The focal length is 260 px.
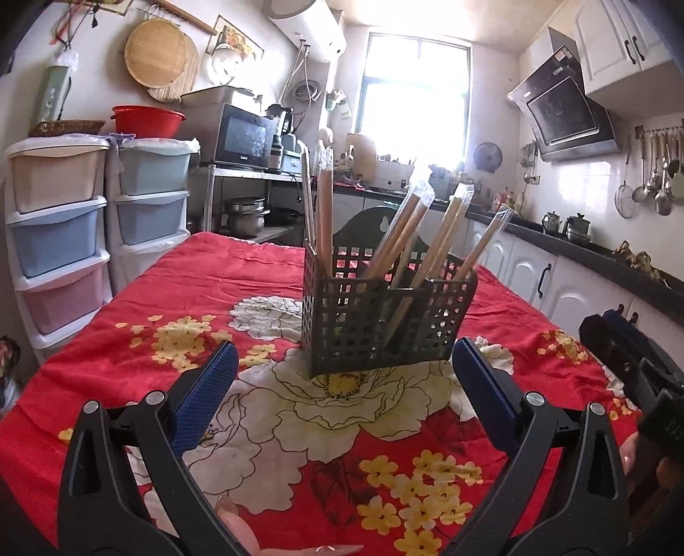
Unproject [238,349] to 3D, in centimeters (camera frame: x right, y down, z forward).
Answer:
(-11.1, 8.2, 26.1)

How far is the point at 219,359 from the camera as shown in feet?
0.297

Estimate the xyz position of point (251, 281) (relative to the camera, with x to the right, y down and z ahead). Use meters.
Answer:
(-0.153, 0.014, 0.433)

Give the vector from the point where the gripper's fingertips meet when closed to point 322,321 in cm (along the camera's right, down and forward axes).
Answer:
(-1.6, 0.7, 9.7)

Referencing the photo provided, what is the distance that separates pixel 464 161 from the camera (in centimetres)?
216.4

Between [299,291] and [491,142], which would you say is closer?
[299,291]

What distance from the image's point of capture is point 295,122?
2035 millimetres

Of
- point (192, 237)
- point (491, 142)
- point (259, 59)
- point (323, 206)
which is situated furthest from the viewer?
point (491, 142)

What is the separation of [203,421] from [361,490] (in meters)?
0.128

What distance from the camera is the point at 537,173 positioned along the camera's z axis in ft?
5.328

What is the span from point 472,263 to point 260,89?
1981mm

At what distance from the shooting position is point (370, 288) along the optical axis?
22.9cm

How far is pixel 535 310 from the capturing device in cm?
44.8

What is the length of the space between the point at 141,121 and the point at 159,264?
57.5 cm

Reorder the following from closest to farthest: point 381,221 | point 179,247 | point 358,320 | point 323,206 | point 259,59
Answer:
point 323,206
point 358,320
point 381,221
point 179,247
point 259,59

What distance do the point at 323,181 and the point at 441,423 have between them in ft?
0.734

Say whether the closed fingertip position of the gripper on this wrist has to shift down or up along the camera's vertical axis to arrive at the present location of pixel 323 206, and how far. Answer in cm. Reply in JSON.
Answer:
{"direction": "up", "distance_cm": 8.3}

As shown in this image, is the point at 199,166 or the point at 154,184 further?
the point at 199,166

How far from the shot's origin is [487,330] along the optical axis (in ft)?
1.198

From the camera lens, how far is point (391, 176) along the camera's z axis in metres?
2.384

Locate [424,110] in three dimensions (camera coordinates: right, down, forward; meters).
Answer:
(0.841, -1.639, 2.205)

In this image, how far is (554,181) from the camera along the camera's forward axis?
1365mm

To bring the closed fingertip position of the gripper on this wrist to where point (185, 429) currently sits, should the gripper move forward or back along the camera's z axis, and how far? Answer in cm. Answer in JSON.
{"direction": "back", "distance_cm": 7.2}

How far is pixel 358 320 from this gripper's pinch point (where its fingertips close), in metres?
0.108

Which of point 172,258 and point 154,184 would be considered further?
point 154,184

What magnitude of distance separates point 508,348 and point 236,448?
1.140ft

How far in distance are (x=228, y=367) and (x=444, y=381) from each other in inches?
9.14
